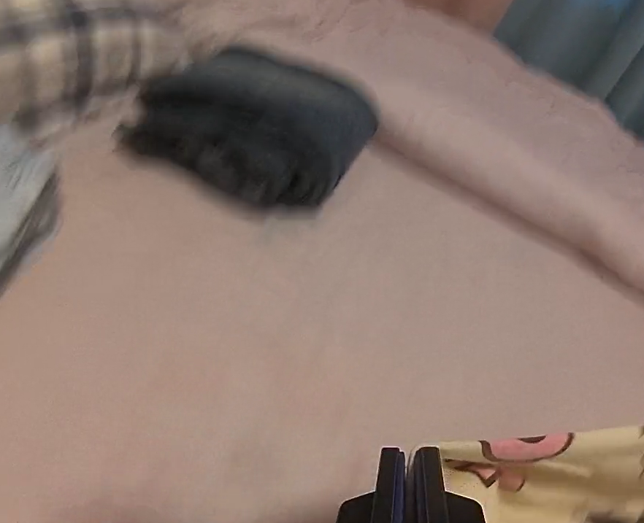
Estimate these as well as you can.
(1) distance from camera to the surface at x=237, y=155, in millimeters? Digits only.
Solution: 377
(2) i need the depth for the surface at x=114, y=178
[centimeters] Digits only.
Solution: 39.9
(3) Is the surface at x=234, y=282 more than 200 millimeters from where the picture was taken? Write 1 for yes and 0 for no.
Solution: 1
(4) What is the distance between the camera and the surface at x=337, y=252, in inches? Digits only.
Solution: 16.0
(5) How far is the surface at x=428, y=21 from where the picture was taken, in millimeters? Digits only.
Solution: 982
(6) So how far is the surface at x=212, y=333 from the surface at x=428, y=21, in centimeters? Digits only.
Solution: 98.6
